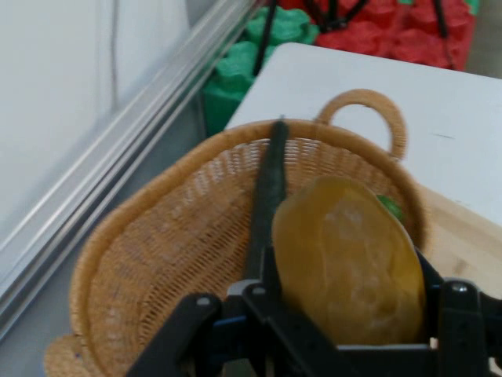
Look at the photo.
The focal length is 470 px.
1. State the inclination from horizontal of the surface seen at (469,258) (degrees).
Approximately 4°.
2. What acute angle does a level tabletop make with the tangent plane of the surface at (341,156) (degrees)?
Approximately 75°.
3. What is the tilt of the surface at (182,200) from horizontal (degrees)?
Approximately 70°.
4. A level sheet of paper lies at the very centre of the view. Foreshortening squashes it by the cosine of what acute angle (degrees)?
Approximately 43°.
